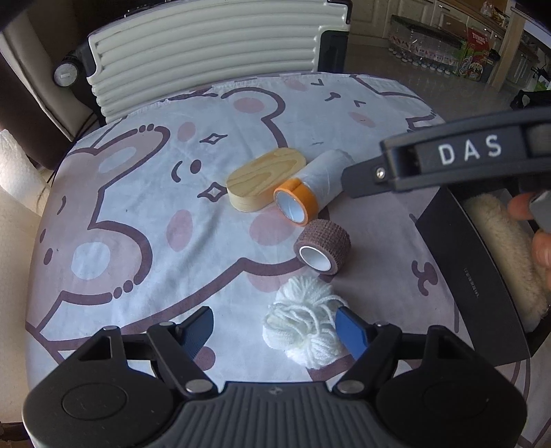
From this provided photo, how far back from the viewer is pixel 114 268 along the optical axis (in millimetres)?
233

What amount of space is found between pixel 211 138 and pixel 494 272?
357mm

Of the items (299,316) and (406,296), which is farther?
(406,296)

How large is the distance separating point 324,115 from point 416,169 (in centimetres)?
31.9

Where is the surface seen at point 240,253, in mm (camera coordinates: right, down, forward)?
(-32, 2, 237)

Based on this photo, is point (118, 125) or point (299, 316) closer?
point (299, 316)

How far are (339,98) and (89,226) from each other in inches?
16.85

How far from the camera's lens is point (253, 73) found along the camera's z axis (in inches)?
15.28

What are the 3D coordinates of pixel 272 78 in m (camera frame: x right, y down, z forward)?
(-0.003, -0.306, 0.381)

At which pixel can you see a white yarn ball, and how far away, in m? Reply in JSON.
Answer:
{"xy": [308, 327], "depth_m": 0.162}

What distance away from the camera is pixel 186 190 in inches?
10.80

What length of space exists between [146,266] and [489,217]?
333 millimetres

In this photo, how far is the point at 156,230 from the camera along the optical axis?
0.251 metres

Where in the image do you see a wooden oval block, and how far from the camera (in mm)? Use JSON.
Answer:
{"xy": [266, 179], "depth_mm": 251}

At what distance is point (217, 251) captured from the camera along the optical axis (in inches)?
9.37

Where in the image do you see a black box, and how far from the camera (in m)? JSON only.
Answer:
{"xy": [475, 275], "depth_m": 0.177}

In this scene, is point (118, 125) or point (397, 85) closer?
point (118, 125)

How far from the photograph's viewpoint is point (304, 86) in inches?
15.01

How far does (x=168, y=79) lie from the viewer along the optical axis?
1.133ft

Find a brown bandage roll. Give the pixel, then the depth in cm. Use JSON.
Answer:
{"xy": [323, 246], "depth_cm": 19.2}

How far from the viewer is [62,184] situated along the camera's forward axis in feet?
1.003
